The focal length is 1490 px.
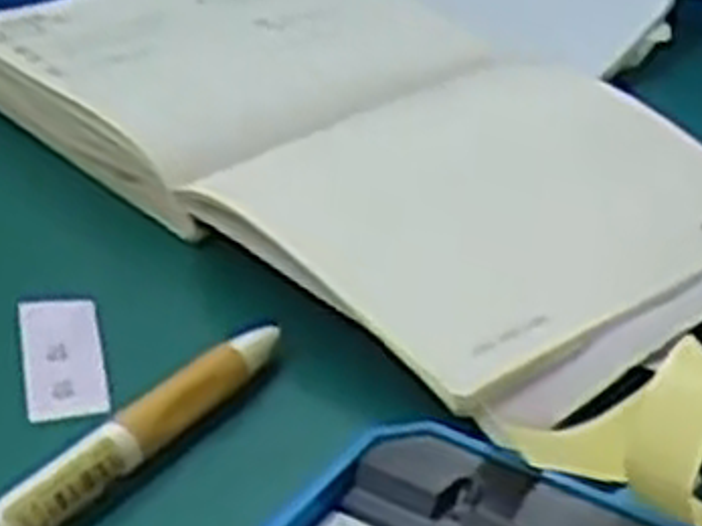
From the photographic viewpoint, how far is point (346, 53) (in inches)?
18.69

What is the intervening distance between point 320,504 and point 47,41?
22.0 cm

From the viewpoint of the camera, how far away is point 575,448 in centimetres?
32.7

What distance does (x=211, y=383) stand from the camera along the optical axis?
1.114ft

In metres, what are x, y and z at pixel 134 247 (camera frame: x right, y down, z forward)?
(-0.059, -0.004, 0.417)

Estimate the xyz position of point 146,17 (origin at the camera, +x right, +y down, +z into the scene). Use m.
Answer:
(-0.066, -0.080, 0.498)

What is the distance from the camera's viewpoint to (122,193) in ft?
1.422

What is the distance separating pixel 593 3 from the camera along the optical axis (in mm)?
575

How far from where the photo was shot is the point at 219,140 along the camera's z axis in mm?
426

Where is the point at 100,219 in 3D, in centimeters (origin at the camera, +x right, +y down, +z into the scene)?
(-7.1, -1.2, 43.0)

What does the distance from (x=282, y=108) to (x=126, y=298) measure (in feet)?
0.257

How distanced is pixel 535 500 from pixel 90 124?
0.192 meters

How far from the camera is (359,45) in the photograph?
0.479 meters

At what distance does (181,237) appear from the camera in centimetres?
41.2

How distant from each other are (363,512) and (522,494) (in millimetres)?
33

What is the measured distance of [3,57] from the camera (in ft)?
1.522
